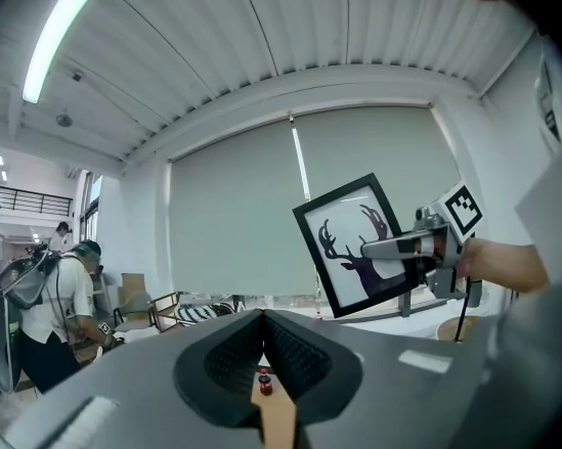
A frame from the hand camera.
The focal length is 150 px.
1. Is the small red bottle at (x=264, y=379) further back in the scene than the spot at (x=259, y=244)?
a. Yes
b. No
b.
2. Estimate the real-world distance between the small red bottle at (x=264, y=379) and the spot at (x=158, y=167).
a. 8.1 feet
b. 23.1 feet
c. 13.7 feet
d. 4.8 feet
a.
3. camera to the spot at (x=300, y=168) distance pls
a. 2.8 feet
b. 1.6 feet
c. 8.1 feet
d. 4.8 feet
d.
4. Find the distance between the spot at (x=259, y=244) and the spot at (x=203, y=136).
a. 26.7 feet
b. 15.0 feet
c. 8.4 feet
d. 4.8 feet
d.
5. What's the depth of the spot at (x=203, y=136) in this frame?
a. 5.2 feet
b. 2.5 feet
a.
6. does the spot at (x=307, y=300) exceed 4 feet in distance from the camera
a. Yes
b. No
a.
